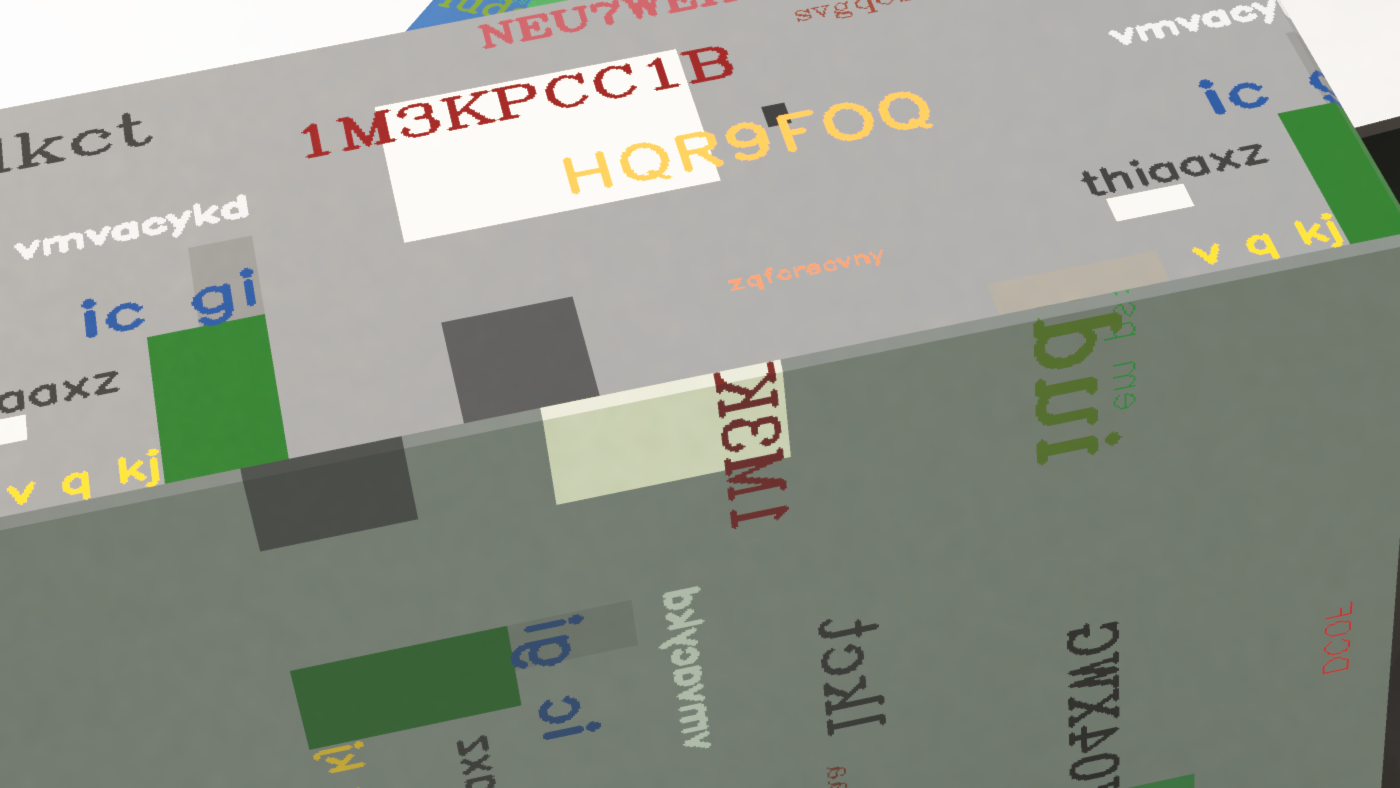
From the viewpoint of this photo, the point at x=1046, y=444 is 31.2 cm away.
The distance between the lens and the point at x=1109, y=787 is 34.6 cm.
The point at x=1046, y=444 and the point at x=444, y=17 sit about 29.2 cm from each other.
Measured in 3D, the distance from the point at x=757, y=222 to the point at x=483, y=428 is 3.5 cm.
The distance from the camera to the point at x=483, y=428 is 29.7 cm.
